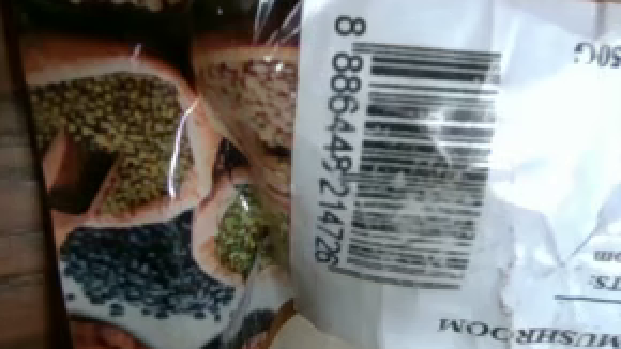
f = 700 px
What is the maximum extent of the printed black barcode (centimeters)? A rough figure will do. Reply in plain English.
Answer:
I'd guess 3 cm.
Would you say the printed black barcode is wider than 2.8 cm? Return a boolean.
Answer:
False
